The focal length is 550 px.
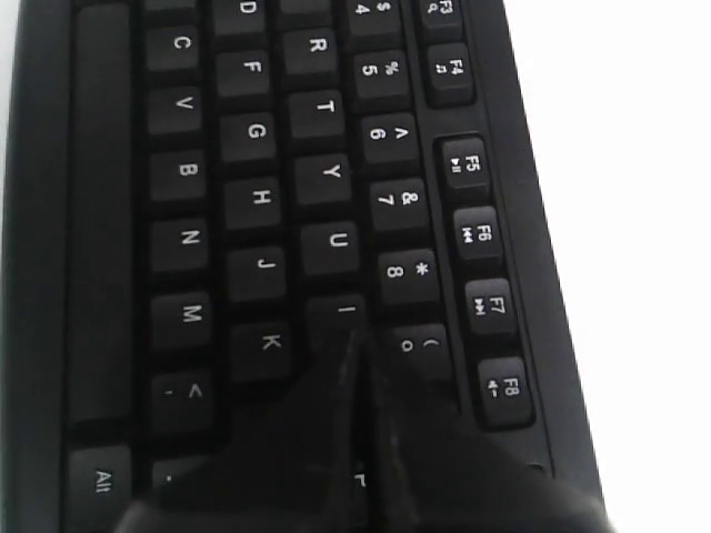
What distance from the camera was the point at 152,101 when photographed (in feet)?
0.496

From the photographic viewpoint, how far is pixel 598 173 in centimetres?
16.7

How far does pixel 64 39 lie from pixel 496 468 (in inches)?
6.35

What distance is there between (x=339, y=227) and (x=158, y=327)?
51 millimetres

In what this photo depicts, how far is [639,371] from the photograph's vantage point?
15.4 centimetres

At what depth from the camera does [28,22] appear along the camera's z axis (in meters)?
0.162

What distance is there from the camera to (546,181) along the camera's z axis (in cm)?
16.6

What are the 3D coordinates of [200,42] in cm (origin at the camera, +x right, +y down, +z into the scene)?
(-4.4, -5.7, 15.6)

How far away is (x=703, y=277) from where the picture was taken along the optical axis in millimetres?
161

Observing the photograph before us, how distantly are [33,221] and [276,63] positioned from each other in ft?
0.255

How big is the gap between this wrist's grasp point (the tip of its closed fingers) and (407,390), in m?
0.034

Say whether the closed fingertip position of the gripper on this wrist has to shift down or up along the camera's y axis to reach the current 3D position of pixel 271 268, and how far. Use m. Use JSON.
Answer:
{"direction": "up", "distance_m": 0.027}

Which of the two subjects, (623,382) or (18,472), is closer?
(18,472)

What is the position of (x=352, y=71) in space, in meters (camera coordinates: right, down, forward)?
(-0.001, -0.048, 0.153)

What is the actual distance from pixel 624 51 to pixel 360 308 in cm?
12.2

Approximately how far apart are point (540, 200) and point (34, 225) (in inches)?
5.28

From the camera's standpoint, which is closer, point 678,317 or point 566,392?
point 566,392

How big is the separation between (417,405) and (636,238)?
112mm

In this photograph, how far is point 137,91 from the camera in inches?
6.00

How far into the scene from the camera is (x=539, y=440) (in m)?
0.131

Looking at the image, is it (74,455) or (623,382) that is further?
(623,382)

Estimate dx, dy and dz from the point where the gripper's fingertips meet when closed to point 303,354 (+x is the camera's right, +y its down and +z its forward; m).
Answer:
(-0.014, -0.007, 0.014)

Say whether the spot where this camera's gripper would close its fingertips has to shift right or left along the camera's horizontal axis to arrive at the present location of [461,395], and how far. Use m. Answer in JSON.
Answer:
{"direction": "right", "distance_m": 0.024}

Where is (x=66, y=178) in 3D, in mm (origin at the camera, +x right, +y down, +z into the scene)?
(-78, -18, 149)

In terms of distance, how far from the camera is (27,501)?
0.423 ft
